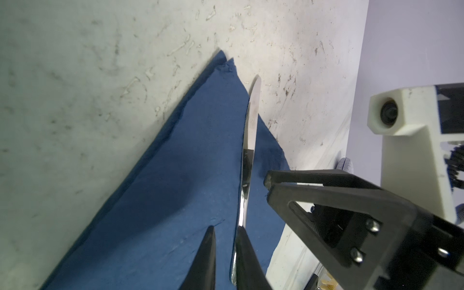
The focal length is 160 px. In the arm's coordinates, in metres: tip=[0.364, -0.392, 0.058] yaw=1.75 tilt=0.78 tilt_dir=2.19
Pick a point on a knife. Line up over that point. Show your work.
Knife: pixel (253, 105)
Spot straight below the gripper: (195, 211)
Gap right in the image ≈ 0.063 m
Gap up in the image ≈ 0.073 m
Image right, in the arm's axes = (cos(yaw), sin(yaw)) = (cos(1.75), sin(1.75)) = (-0.178, 0.984)
Image up, in the arm's axes = (-sin(yaw), cos(yaw)) = (-0.984, -0.178)
Move = gap right × image right + gap up × image up = 0.063 × (-0.178, 0.984) + 0.073 × (-0.984, -0.178) = (-0.083, 0.049) m
Goal = tip + move = (0.364, -0.392) + (-0.083, 0.049) = (0.281, -0.343) m
Length of the move = √((-0.083)² + 0.049²) = 0.096 m
Lined up before moving (within 0.02 m)? 0.096 ≥ 0.02, so no
